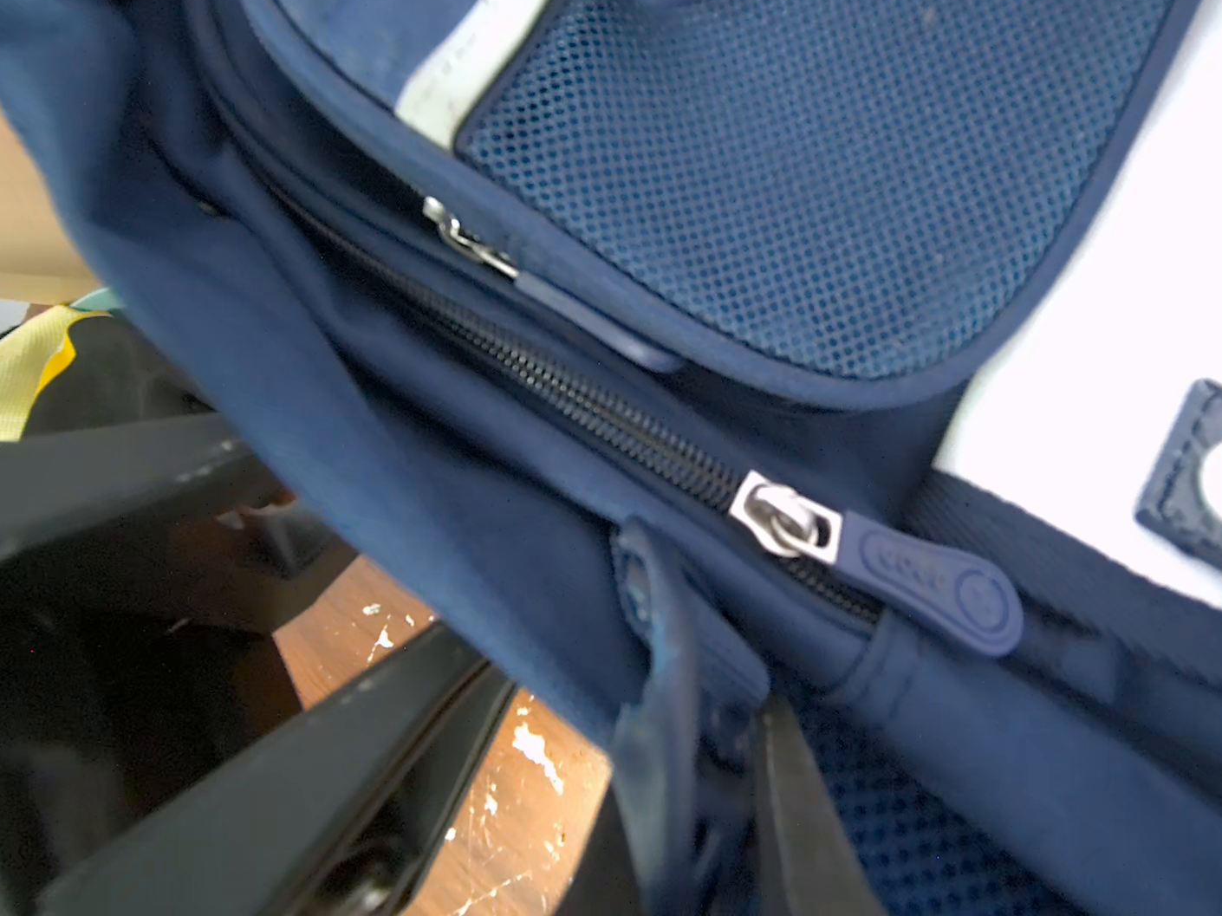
What gripper opening do I need for the zipper slider at (x=952, y=588)? approx. 1.1 cm
How far does the zipper slider at (x=952, y=588) extend at its longest? approx. 5.1 cm
Range to the zipper slider at (x=952, y=588)? approx. 9.8 cm
